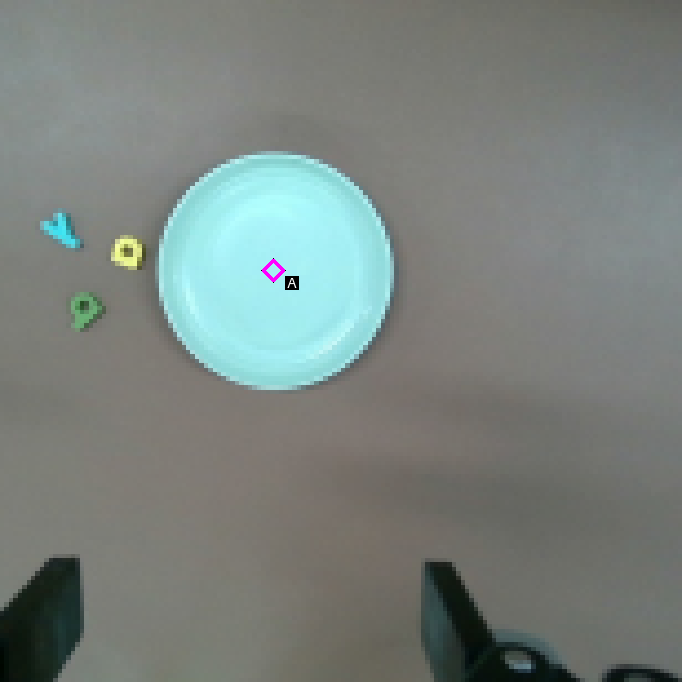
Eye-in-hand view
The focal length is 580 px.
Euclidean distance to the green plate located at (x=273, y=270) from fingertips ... 38 cm
